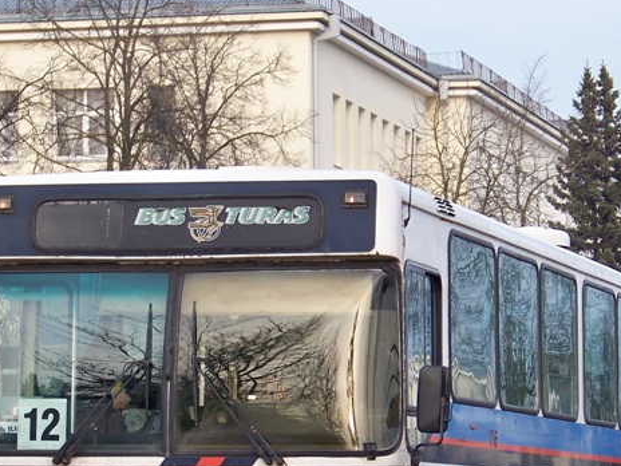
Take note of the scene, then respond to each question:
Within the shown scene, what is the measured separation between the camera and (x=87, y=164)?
163 feet

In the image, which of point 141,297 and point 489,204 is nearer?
point 141,297

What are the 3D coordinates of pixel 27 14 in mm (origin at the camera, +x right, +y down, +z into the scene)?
(-6665, -5150, 50577)

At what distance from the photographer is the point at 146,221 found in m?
12.6

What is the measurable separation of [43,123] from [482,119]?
17623 millimetres

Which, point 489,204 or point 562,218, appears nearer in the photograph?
point 489,204

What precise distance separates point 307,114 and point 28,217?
49101 millimetres

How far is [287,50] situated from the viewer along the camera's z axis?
61955 mm

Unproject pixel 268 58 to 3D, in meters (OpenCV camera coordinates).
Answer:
(-1.20, -4.97, 60.92)

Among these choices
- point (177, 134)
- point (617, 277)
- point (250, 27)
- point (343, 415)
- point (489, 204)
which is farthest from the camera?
point (250, 27)

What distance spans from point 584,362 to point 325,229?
16.7 ft

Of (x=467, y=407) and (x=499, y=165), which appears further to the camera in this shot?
(x=499, y=165)

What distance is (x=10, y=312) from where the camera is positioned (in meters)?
12.6

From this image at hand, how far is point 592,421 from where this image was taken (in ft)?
55.8

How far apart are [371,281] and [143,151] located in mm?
31438

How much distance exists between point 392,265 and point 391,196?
0.41 meters

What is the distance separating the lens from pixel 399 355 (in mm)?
12225

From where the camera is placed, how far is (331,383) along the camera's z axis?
12104 millimetres

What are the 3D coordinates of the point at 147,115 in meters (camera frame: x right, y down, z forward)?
(-3.10, -2.23, 40.86)

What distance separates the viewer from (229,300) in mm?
12336

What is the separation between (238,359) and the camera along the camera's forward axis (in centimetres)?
1221

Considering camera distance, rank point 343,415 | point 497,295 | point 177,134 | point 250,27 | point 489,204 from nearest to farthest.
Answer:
1. point 343,415
2. point 497,295
3. point 177,134
4. point 489,204
5. point 250,27

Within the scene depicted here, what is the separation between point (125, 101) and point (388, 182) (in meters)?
28.5
